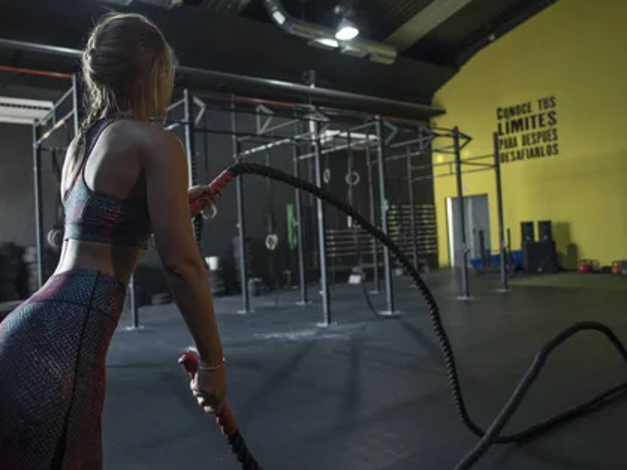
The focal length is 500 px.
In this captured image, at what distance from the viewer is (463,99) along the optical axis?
11101mm

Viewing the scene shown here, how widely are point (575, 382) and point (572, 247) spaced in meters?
7.46

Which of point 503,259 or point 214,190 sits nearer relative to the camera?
point 214,190

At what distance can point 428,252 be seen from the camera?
37.5ft

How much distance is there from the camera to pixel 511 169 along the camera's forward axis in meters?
10.6

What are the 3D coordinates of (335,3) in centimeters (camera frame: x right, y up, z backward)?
(34, 359, -782)

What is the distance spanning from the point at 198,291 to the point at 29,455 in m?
0.37

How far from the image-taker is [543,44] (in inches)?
389

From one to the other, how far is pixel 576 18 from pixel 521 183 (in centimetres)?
308

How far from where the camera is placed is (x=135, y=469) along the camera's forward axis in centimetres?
202

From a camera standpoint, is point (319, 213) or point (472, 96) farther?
point (472, 96)

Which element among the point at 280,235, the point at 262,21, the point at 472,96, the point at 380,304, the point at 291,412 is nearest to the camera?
the point at 291,412

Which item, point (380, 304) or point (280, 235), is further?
point (280, 235)

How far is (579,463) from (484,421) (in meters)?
0.48

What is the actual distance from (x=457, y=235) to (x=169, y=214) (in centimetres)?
1133

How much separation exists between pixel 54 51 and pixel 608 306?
22.6 ft

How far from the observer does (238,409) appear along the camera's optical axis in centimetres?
270

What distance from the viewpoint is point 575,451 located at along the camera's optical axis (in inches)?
84.5

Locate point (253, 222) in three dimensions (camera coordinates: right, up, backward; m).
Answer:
(-1.06, 0.22, -8.77)

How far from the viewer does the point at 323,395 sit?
2.90 m

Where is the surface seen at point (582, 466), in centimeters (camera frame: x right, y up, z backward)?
(101, -87, -201)

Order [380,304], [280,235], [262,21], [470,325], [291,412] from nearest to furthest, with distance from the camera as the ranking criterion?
[291,412], [470,325], [380,304], [262,21], [280,235]

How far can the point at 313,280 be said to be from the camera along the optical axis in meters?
9.56
